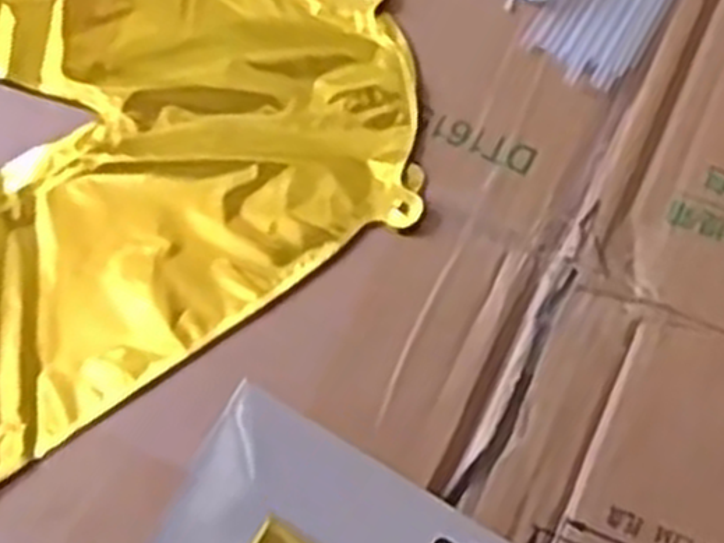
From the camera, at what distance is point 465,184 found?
1.495 ft

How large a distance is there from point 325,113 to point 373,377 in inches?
4.62

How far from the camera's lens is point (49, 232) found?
0.48m

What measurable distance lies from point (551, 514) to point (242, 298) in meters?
0.15

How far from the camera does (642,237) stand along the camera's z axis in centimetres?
43.4

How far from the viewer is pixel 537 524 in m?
0.41

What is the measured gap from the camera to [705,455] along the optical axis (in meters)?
0.40

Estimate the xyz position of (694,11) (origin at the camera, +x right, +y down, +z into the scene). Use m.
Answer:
(0.146, -0.114, 0.468)

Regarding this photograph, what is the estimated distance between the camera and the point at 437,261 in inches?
17.47

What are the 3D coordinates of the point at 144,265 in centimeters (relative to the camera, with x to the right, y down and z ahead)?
(-8.4, -0.4, 46.5)

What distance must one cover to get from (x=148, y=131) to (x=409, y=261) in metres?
0.13

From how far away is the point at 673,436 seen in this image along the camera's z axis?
40.5cm

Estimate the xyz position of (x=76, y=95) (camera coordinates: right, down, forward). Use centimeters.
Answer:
(-12.0, -7.7, 49.6)

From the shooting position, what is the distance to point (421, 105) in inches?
18.54

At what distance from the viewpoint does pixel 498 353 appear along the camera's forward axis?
42.9 cm
